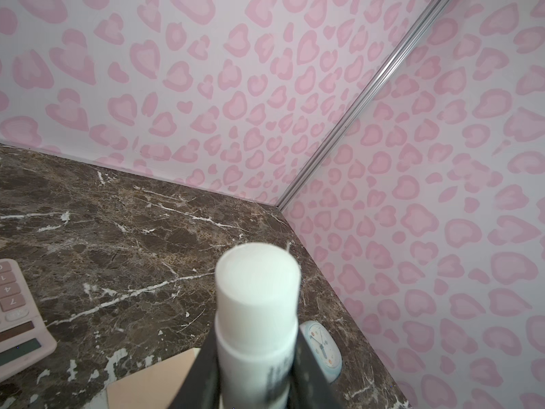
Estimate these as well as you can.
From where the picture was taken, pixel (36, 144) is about 41.8 cm away.
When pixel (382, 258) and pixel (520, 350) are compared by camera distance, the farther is pixel (382, 258).
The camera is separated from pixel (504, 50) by 62.7 cm.
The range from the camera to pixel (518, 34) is 61.6 cm.
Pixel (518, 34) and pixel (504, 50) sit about 3.5 cm from each other.
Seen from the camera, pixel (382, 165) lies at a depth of 77.1 cm.
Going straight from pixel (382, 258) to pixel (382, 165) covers 27.4 cm.
